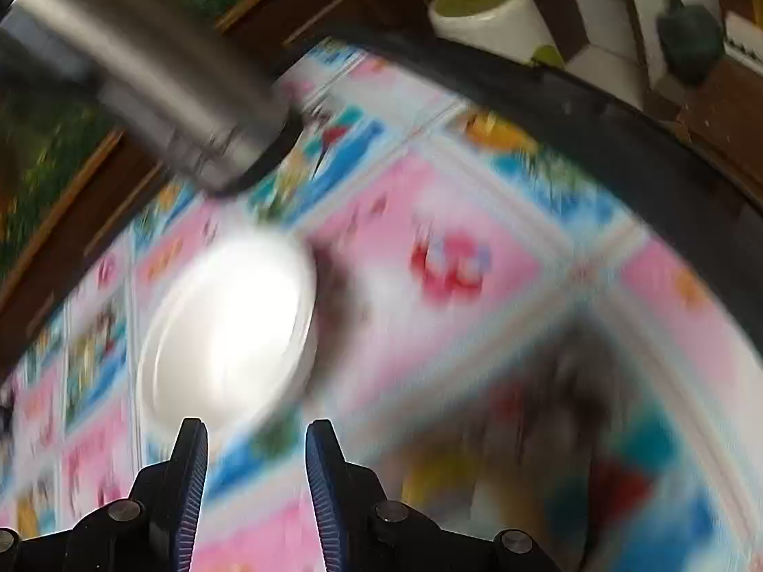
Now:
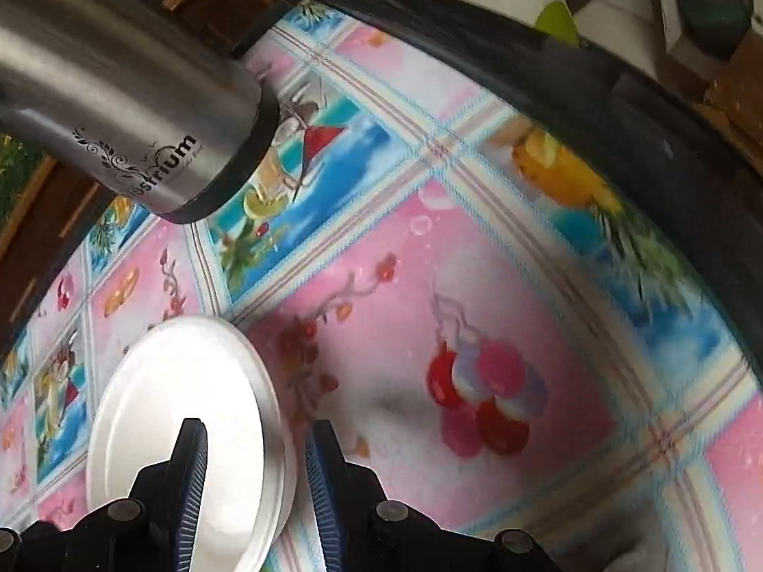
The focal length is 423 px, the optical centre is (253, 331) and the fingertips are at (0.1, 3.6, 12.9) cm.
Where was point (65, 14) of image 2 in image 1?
[151, 23]
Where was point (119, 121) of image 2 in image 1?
[185, 111]
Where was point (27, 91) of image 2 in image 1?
[119, 78]
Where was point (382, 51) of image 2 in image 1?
[383, 73]
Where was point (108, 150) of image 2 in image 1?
[176, 131]
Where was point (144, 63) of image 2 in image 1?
[206, 69]
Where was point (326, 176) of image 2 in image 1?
[337, 157]
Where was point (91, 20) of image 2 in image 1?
[169, 31]
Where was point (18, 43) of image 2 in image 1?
[116, 41]
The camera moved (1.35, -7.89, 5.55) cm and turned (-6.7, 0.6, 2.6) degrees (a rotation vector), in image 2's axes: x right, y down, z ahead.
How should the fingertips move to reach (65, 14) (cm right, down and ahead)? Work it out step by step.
In image 1: (151, 23)
Lens distortion: too large to triangulate
Estimated depth ≈ 15.2 cm
Right of the camera ≈ -9.5 cm
Down from the camera ≈ -16.0 cm
Offset = (right, down, depth) − fingertips = (-9.5, -16.0, 15.2) − (0.1, 3.6, 12.9) = (-9.6, -19.6, 2.3) cm
Would closing now pinch that exact spot? no
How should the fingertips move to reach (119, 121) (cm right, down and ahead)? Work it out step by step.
In image 1: (185, 111)
Lens distortion: too large to triangulate
Estimated depth ≈ 20.8 cm
Right of the camera ≈ -7.5 cm
Down from the camera ≈ -11.8 cm
Offset = (right, down, depth) − fingertips = (-7.5, -11.8, 20.8) − (0.1, 3.6, 12.9) = (-7.6, -15.4, 7.9) cm
Would closing now pinch that exact spot? no
